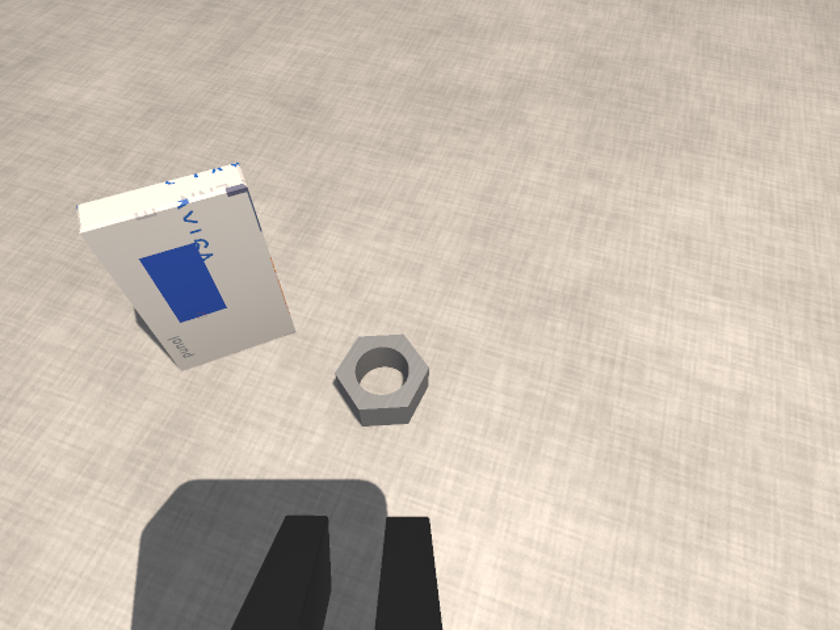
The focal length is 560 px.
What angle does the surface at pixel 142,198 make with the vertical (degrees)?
90
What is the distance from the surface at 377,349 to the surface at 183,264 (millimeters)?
63
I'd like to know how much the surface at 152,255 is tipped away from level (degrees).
90
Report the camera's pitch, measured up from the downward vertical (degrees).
33
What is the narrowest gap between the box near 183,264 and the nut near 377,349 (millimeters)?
26
